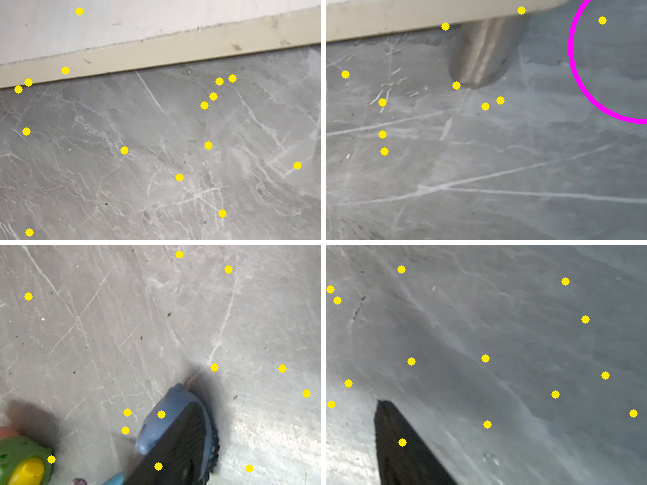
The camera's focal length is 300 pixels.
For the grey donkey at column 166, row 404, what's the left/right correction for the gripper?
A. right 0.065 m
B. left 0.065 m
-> B. left 0.065 m
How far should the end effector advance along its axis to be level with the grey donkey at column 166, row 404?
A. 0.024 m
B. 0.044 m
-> B. 0.044 m
